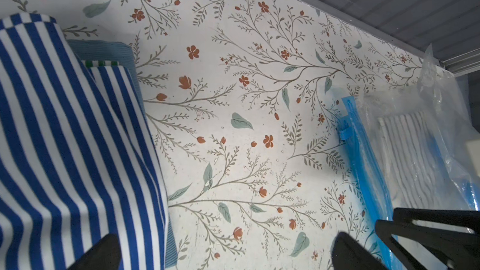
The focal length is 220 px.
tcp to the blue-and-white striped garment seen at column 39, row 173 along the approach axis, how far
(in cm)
~4.8 centimeters
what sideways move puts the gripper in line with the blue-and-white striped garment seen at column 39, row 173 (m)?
left: 0.119 meters
